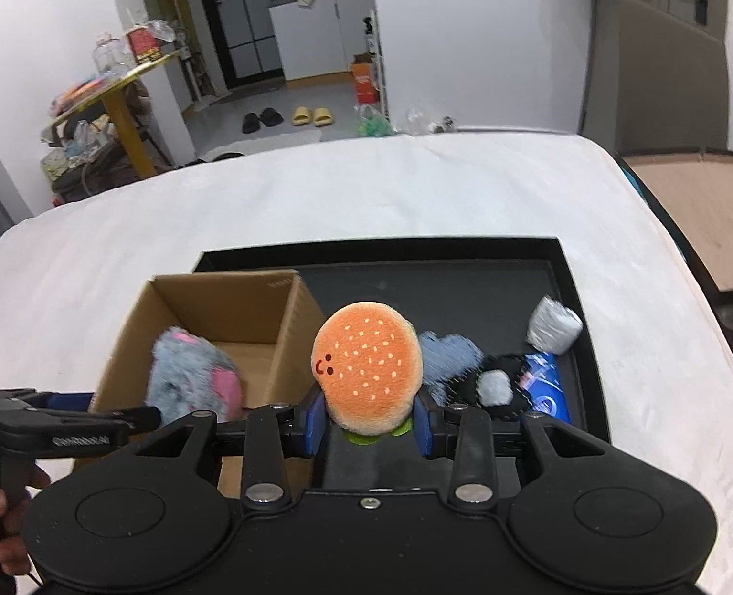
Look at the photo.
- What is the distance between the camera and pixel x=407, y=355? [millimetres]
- 119 millimetres.
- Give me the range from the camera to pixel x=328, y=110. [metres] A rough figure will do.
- 1.77 metres.
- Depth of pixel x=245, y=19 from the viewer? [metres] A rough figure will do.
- 2.25 metres.
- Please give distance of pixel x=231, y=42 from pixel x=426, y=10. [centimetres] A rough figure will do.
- 229 centimetres.
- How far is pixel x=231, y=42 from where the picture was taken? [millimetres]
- 2410 millimetres.
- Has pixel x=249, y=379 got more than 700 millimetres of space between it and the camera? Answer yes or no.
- No.
